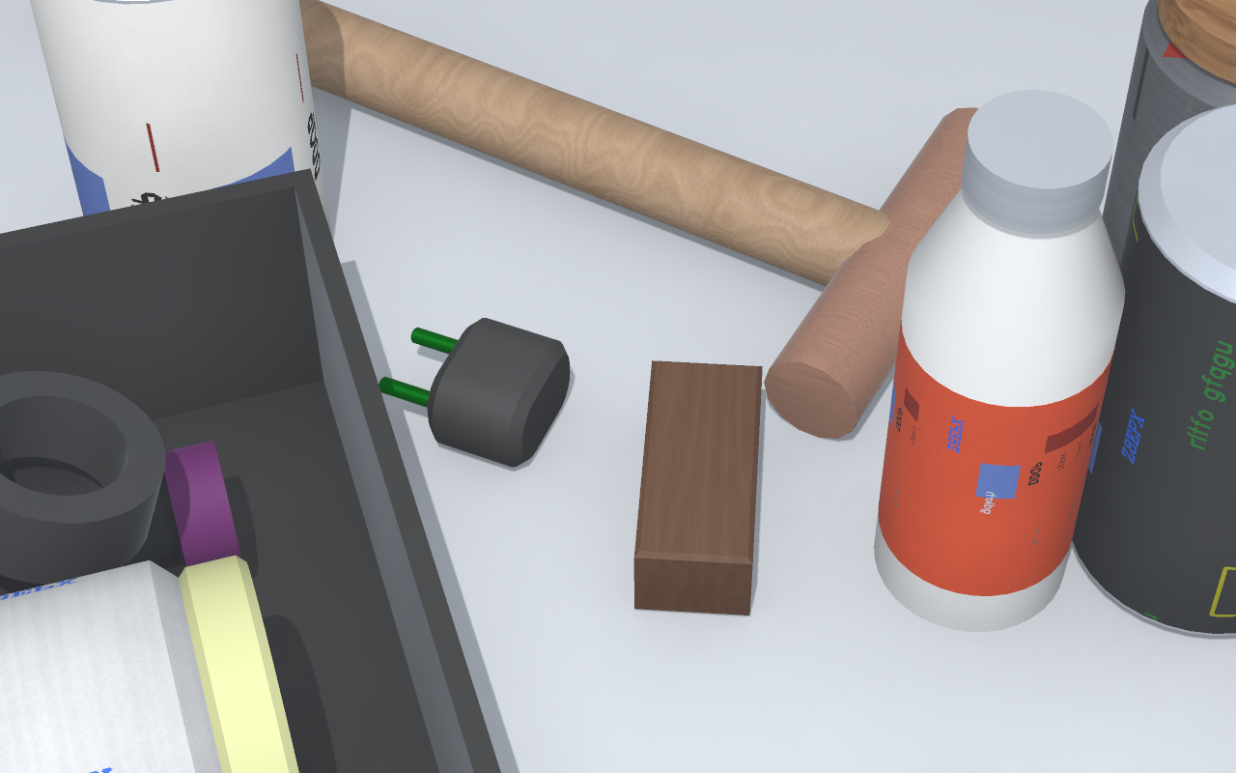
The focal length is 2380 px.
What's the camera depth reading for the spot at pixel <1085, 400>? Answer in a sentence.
It's about 528 millimetres away.

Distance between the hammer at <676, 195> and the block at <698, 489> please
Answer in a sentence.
I get 107 millimetres.

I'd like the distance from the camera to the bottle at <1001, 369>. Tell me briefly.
Maybe 512 millimetres.

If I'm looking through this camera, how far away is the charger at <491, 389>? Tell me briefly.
Around 604 millimetres.

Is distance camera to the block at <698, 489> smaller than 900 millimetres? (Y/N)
Y

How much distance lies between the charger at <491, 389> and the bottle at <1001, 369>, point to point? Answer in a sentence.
It's about 147 millimetres.

